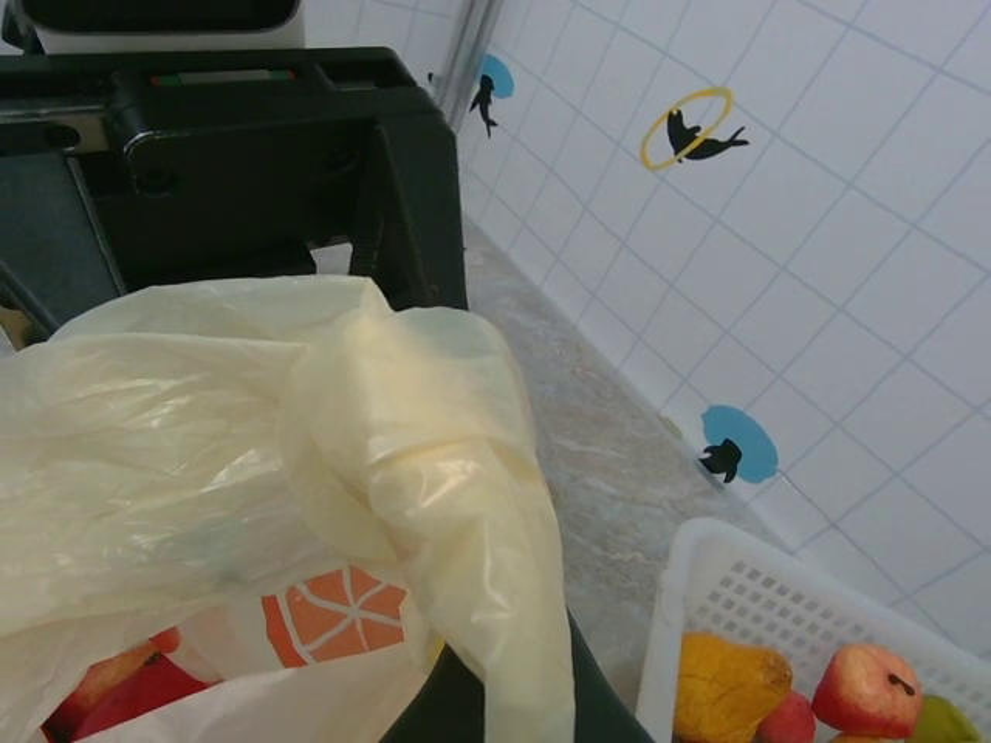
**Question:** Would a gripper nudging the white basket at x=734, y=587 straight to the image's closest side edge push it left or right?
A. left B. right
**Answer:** B.

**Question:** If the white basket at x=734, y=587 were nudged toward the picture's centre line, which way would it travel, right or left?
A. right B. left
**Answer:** B.

